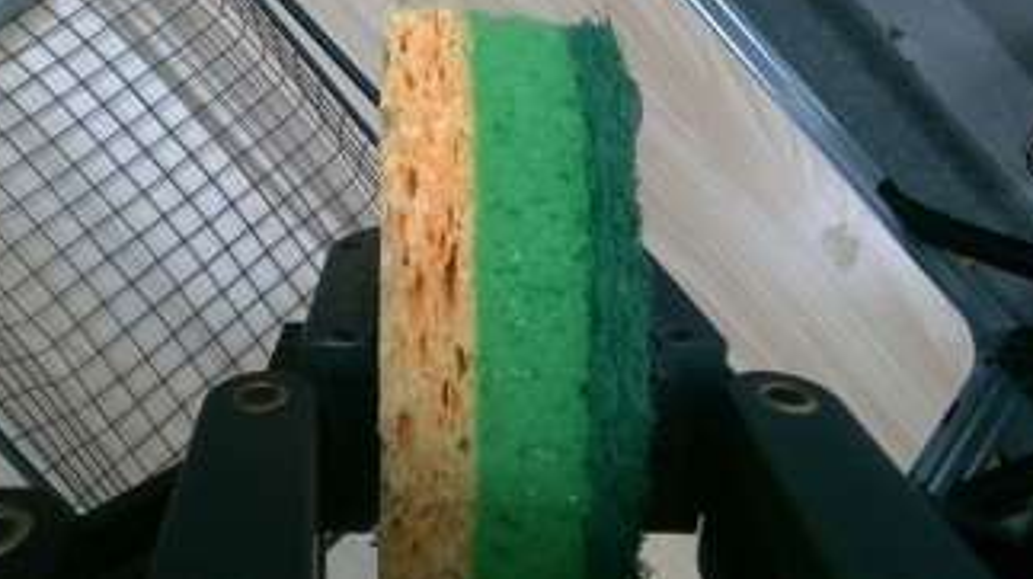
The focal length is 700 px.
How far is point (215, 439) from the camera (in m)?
0.065
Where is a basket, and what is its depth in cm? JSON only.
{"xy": [75, 190], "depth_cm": 27.9}
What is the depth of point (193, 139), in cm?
29.5
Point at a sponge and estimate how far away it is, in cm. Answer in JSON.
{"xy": [513, 340], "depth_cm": 6.7}
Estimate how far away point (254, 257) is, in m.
0.292
